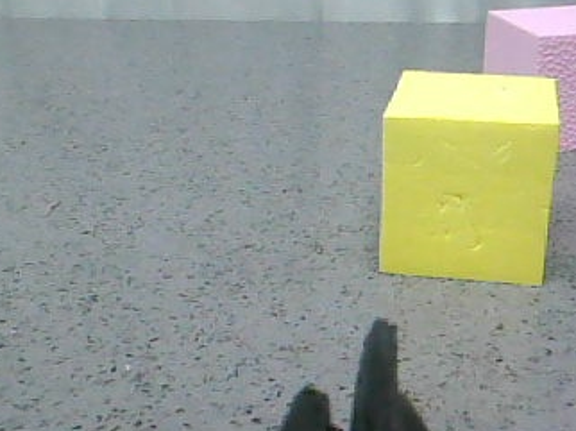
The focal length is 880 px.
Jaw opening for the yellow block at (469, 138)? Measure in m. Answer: Approx. 0.06 m
